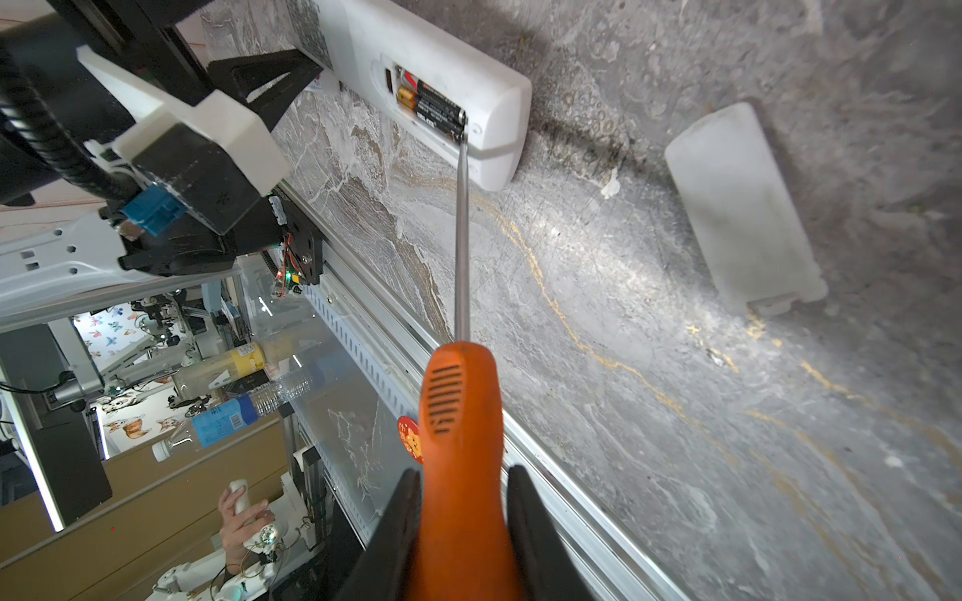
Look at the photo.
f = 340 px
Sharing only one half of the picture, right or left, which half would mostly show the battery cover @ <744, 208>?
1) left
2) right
2) right
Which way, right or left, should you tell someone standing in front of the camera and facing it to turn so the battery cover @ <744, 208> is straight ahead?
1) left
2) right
1) left
